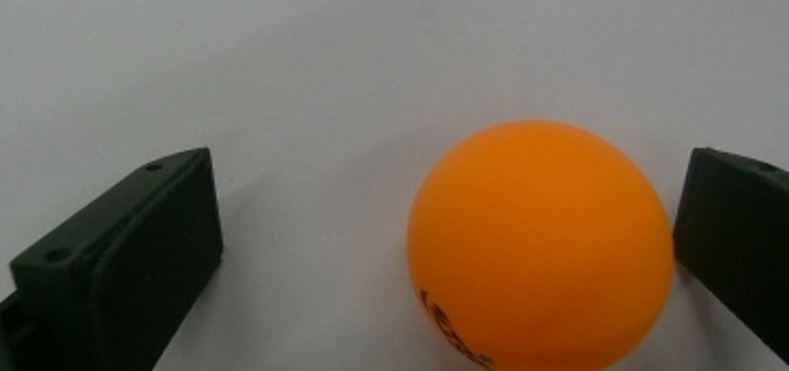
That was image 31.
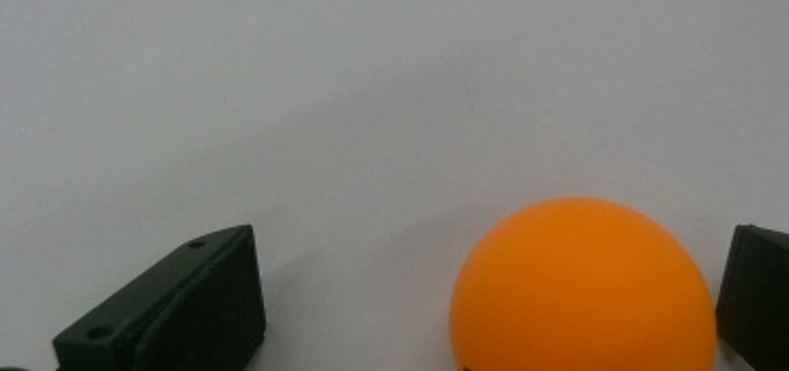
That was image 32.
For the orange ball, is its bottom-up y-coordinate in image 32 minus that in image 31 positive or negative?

negative

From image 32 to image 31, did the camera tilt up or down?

down

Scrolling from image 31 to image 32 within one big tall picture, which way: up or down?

up

